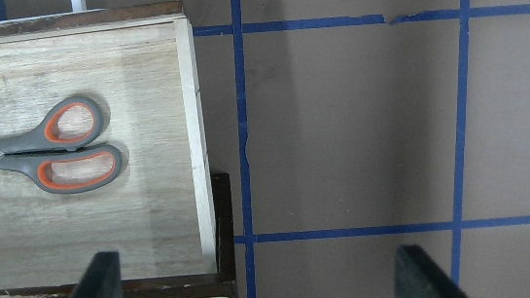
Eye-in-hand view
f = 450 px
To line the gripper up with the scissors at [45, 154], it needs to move 0.159 m to the left.
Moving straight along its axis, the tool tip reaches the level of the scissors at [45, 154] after 0.215 m.
